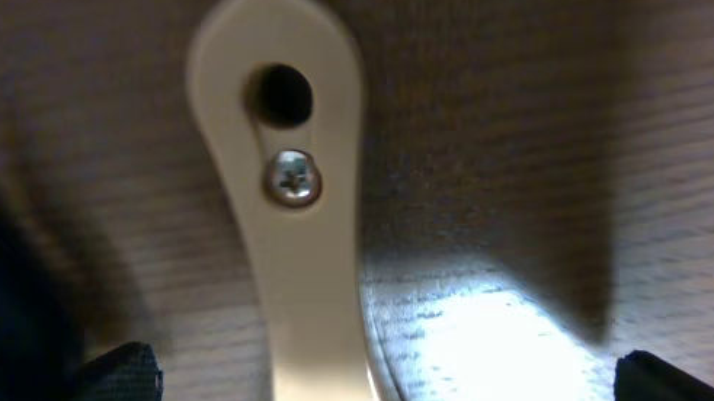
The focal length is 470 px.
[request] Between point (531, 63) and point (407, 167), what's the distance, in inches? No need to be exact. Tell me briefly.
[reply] Measured in 3D, the distance from point (531, 63) to point (407, 167) is 1 inch.
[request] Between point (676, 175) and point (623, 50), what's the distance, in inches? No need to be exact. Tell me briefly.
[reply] Measured in 3D, the distance from point (676, 175) to point (623, 50) is 1 inch.
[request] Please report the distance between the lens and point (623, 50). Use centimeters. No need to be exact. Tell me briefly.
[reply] Point (623, 50) has a depth from the camera of 8 centimeters.
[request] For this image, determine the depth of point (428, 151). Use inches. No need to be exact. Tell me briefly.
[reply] Point (428, 151) is at a depth of 3 inches.
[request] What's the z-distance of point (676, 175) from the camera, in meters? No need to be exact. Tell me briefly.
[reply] The camera is separated from point (676, 175) by 0.09 meters.
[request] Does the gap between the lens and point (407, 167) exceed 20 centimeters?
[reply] no
